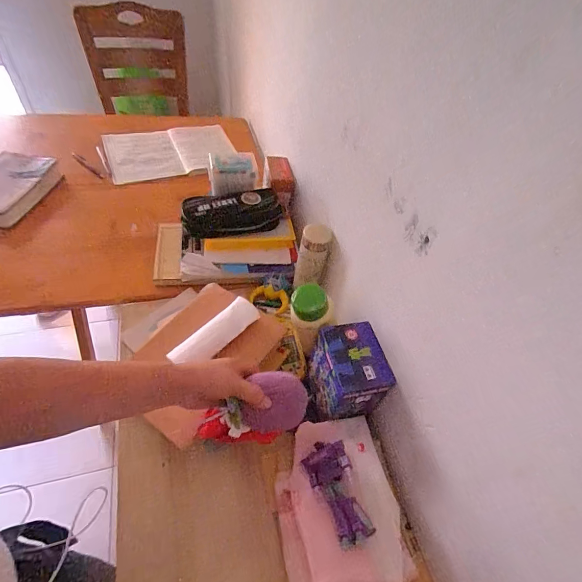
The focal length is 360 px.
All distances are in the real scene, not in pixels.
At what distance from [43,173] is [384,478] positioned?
3.279ft

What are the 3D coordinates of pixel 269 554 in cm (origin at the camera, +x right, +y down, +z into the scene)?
(-2.9, 35.3, 47.8)

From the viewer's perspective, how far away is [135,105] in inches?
60.32

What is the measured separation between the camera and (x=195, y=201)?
776 millimetres

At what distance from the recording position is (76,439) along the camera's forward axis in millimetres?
510

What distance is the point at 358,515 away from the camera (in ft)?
1.518

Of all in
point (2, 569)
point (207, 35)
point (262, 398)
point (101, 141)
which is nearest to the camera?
point (2, 569)

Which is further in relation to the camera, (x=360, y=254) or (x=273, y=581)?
(x=360, y=254)

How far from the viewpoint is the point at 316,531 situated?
46.9cm

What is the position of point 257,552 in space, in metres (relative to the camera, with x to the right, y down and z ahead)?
(-0.045, 0.353, 0.482)

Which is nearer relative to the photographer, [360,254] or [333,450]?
[333,450]

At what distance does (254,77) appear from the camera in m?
1.108

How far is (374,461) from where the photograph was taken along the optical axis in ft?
1.688

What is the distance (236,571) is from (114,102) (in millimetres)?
1794

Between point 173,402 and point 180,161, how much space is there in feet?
2.741

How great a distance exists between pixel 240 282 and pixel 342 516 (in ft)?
1.531

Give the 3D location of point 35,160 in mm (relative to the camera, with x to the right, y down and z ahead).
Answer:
(-634, -324, 884)

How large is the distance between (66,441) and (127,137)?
916 mm

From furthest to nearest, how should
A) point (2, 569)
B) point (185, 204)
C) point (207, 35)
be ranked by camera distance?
point (207, 35) > point (185, 204) > point (2, 569)

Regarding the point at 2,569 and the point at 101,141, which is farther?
the point at 101,141

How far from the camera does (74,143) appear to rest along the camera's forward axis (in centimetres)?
107.2

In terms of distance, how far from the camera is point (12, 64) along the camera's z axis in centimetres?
166.3

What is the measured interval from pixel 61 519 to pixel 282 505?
29.8cm
